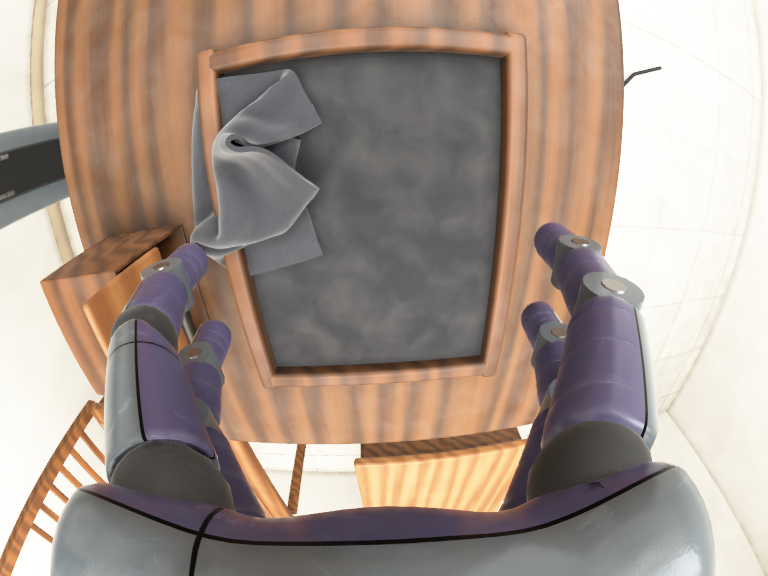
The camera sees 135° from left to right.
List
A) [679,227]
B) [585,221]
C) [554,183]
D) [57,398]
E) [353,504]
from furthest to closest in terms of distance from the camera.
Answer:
[353,504], [679,227], [57,398], [585,221], [554,183]

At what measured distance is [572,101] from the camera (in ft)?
0.862

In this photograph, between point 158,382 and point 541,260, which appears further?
point 541,260

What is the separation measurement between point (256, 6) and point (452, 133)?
0.229 metres

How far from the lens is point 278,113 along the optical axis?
247mm

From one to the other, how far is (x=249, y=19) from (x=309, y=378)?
0.399 metres

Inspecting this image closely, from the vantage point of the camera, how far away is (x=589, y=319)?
69mm

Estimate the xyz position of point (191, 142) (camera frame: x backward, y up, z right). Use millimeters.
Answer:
(-268, 147, -195)

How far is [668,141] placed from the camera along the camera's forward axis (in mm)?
966

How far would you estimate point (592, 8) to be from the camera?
208 mm

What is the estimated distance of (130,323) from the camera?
7.0 cm

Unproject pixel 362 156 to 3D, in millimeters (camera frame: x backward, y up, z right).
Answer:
(-280, 119, -20)

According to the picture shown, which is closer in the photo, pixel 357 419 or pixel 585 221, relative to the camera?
pixel 585 221

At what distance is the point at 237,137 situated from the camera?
209mm

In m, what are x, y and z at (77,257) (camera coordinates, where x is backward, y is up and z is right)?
(-0.246, 0.033, -0.336)

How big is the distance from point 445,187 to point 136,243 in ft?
1.019

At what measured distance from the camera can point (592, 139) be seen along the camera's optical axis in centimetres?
28.1

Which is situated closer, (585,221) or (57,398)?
(585,221)

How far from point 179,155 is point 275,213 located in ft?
0.443

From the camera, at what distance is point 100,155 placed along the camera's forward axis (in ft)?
0.845

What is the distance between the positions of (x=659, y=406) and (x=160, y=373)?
3.071 meters

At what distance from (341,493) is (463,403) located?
1704 mm

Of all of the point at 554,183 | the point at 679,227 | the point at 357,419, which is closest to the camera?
the point at 554,183
